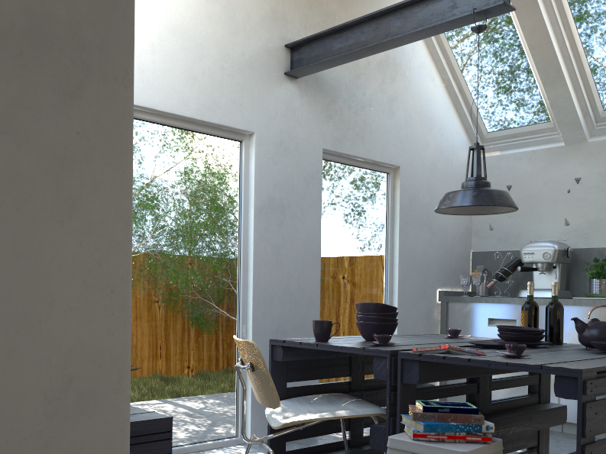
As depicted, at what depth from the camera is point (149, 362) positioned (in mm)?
3970

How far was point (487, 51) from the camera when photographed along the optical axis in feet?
20.1

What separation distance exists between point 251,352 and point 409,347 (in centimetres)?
79

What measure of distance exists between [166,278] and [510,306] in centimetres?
306

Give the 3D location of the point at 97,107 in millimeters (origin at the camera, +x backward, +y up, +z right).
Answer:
(-1705, 310, -522)

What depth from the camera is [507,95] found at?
6344 mm

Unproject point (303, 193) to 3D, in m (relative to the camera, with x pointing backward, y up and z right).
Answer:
(-4.96, 0.24, 0.00)

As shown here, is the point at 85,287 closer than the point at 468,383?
Yes

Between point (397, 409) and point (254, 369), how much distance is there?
2.21 feet

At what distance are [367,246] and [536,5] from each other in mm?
2152

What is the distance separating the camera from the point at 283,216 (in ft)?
15.7

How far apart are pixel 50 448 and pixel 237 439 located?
303cm

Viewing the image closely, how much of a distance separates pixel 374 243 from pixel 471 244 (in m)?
1.40

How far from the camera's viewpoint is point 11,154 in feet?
4.99

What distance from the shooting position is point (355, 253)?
5.49 meters

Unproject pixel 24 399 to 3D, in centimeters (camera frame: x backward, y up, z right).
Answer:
(-149, -41, -67)

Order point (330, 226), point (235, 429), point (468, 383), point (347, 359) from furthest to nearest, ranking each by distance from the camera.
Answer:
1. point (330, 226)
2. point (235, 429)
3. point (347, 359)
4. point (468, 383)

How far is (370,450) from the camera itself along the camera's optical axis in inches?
158

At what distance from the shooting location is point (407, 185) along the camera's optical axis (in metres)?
5.93

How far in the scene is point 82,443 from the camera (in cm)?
160

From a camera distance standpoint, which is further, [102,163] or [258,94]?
[258,94]

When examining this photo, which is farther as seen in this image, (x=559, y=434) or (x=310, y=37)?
(x=559, y=434)

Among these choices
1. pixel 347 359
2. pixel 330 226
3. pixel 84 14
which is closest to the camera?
pixel 84 14
